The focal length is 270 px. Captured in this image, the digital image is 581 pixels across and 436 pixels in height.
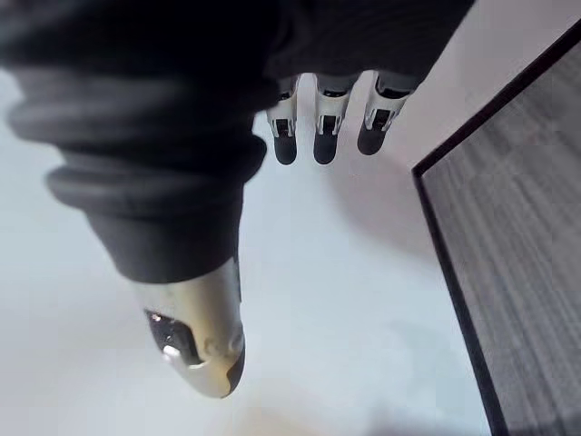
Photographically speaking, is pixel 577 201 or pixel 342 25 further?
pixel 577 201

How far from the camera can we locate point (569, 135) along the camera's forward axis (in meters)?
0.620

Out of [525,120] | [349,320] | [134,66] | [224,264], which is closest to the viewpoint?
[134,66]

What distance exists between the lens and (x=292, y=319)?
44.6 centimetres

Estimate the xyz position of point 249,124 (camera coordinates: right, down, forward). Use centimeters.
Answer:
(-0.6, -2.1, 5.5)

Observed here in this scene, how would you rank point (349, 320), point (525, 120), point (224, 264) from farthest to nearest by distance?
point (525, 120) → point (349, 320) → point (224, 264)

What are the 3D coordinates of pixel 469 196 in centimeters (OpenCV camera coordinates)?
(55.8, -9.4, 81.2)

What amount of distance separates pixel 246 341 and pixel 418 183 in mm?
914

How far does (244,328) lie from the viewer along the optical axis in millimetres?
398

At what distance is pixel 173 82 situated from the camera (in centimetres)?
4.2

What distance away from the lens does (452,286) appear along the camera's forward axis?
75.6cm

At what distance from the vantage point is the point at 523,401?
21.07 inches

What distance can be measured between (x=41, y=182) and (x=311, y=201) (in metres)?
0.492

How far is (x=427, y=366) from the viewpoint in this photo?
53.7cm

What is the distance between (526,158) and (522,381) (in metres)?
0.531

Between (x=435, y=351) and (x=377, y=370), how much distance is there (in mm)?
186

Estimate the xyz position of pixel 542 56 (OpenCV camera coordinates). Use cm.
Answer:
(73.3, -48.1, 75.0)

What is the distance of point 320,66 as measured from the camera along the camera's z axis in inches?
2.48

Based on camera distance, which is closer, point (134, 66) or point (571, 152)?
point (134, 66)

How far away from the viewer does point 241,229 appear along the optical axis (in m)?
0.502

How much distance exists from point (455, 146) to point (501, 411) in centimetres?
75.9

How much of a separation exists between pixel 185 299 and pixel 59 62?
1.84 inches
